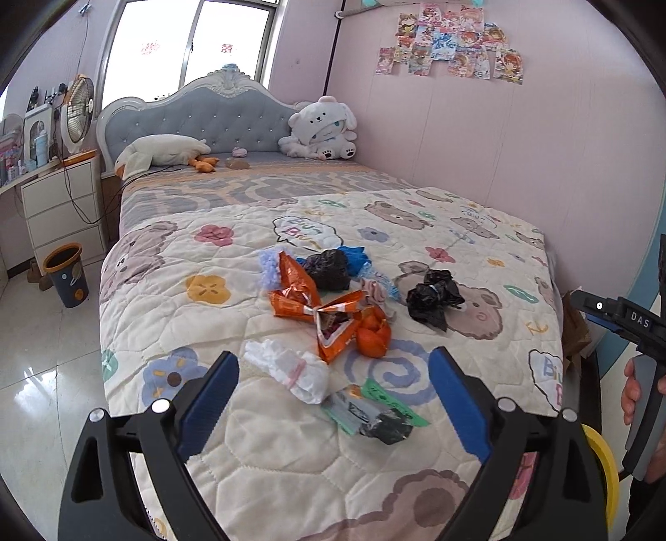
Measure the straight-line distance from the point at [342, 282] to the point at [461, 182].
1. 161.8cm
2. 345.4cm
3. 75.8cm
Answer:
1
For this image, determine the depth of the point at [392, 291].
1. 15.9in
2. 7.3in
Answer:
1
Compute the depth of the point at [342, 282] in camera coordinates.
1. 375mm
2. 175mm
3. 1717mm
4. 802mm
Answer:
1
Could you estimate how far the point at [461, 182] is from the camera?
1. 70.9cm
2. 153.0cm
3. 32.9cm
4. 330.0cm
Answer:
2
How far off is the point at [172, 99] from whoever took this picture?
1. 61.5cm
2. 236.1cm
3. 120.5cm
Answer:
3
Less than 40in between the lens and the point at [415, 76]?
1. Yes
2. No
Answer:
2
